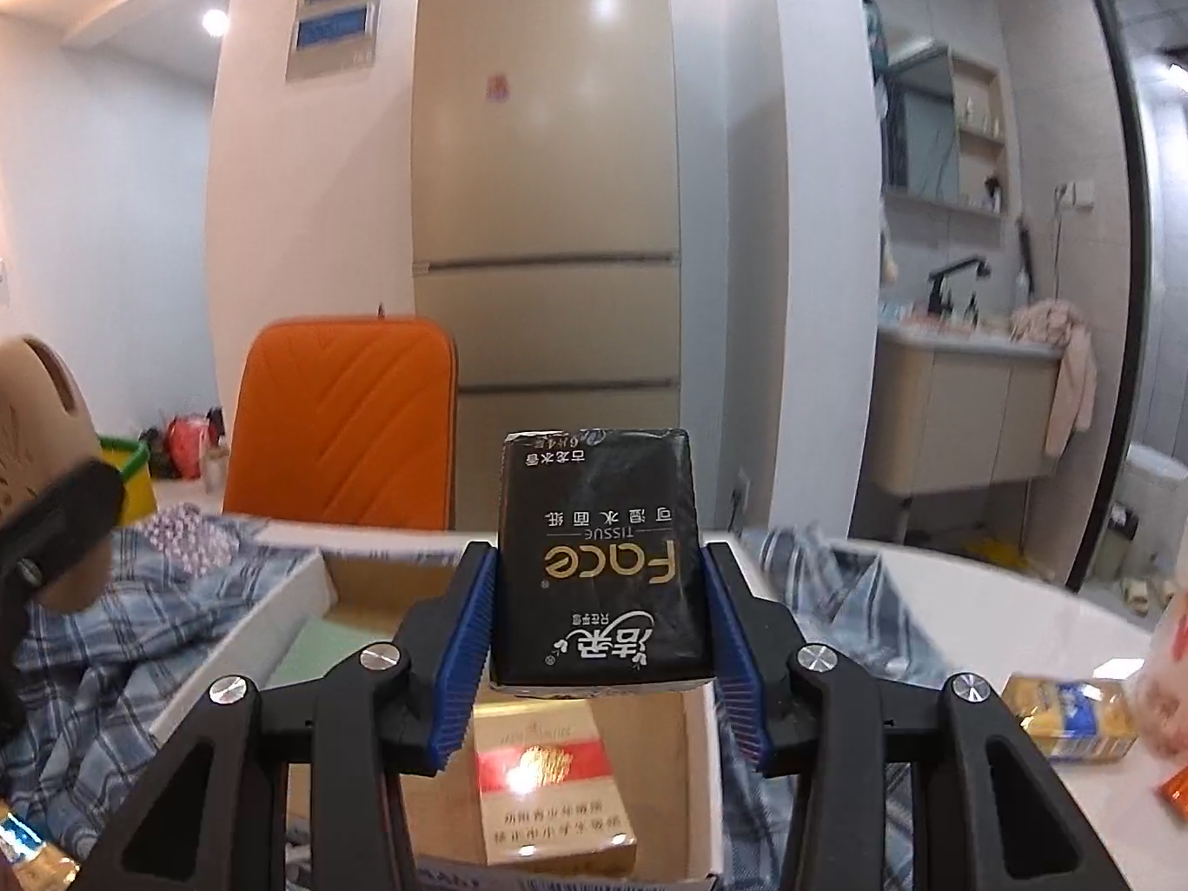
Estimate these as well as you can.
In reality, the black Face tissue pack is 0.044 metres wide.
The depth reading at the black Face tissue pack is 0.110 metres.
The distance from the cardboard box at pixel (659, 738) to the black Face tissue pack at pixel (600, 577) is 0.171 metres.
